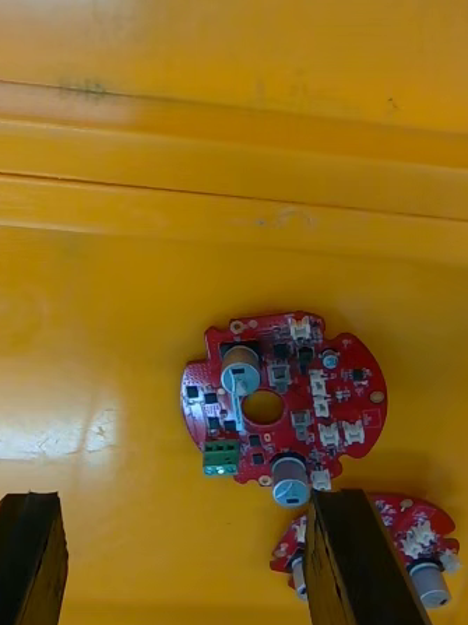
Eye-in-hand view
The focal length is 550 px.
<question>How far into the scene is the spot at x=464, y=615, counting from the camera, in millimeters? Number only.</question>
<answer>340</answer>
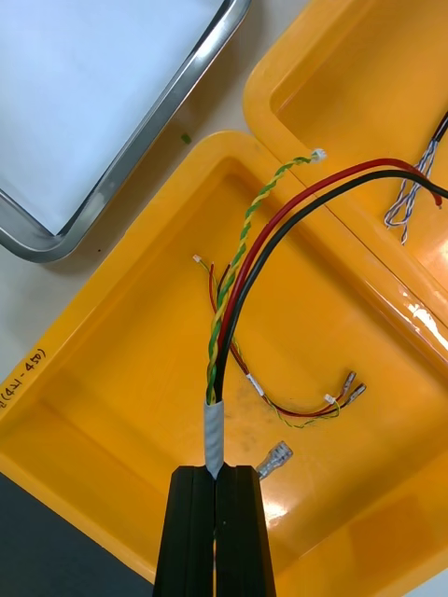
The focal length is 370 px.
<question>How far into the scene is the spot at x=318, y=404, counting from the camera, in millimeters? Number only.</question>
<answer>317</answer>
